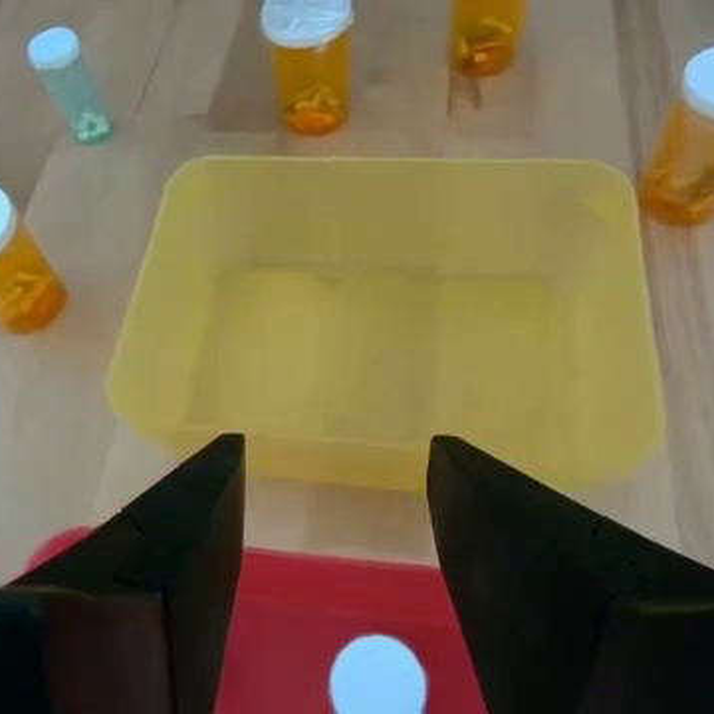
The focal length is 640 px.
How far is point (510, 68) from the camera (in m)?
0.380
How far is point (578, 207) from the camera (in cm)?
26.1
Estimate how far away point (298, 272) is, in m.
0.323
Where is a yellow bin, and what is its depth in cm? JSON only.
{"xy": [387, 300], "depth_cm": 31.0}
